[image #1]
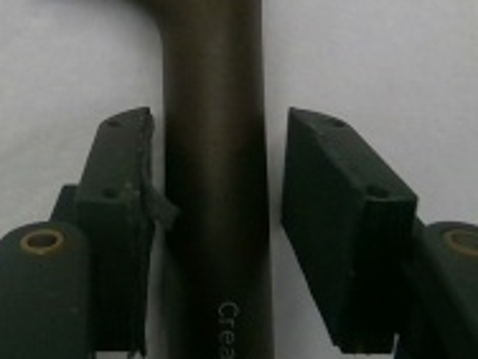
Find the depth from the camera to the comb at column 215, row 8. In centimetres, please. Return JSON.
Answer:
{"result_cm": 9.3}
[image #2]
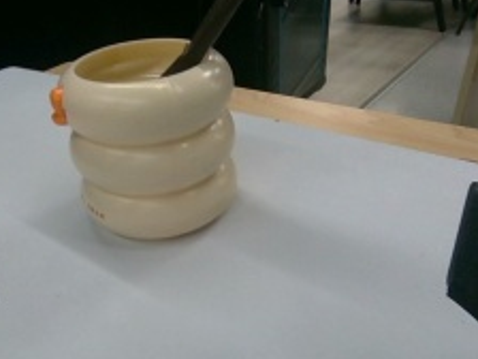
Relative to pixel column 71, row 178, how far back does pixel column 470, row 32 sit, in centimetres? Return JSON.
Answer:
{"result_cm": 270.0}
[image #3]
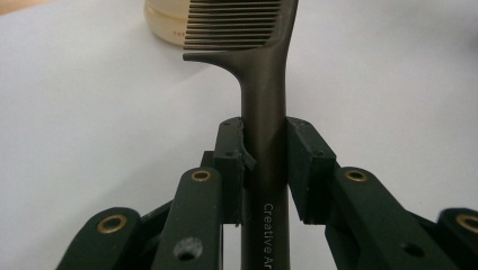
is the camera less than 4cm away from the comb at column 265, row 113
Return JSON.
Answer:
{"result": false}
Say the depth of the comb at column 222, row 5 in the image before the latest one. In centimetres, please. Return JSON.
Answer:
{"result_cm": 25.0}
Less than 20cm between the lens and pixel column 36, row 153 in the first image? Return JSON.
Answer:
{"result": true}
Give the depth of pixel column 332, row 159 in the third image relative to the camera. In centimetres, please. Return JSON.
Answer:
{"result_cm": 7.4}
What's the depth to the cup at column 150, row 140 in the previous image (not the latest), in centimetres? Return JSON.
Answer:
{"result_cm": 24.4}
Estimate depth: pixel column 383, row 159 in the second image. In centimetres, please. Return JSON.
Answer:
{"result_cm": 36.1}
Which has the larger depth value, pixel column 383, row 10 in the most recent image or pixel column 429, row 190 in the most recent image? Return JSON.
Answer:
{"result": "pixel column 383, row 10 in the most recent image"}
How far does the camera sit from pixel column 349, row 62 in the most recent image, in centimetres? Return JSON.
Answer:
{"result_cm": 28.1}
